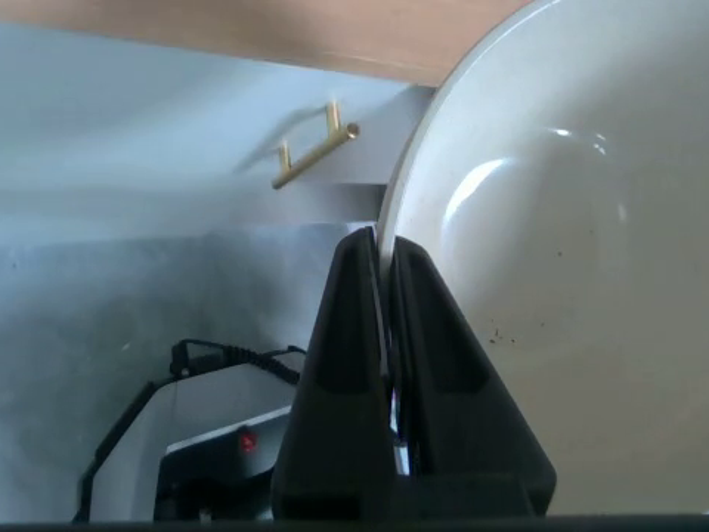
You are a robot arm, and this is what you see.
**Question:** please estimate depth for pixel (206, 101)
Measure in mm. No need to be exact.
**Answer:** 287

**Question:** What's the distance from my viewpoint to pixel (401, 68)? Measure in mm. No need to be exact.
**Answer:** 269

**Question:** camera to pixel (148, 120) distance pls
Measure in mm. No need to be exact.
**Answer:** 301

**Question:** Tell me the distance between the camera and pixel (340, 116). Measure in mm. No need to be exact.
**Answer:** 350

**Question:** How far off is pixel (291, 328) from pixel (206, 101)? Measure in mm. No need to be exact.
**Answer:** 778

**Question:** Please identify which of pixel (291, 328) and pixel (158, 259) is nearest the camera.
**Answer:** pixel (158, 259)

**Question:** Judging from the image, how far is pixel (148, 120) from pixel (158, 259)? Measure in mm. No need to be exact.
**Answer:** 640

**Question:** Between pixel (340, 116) and pixel (401, 68), how far is it? Measure in mm. No need to be exact.
**Answer:** 88

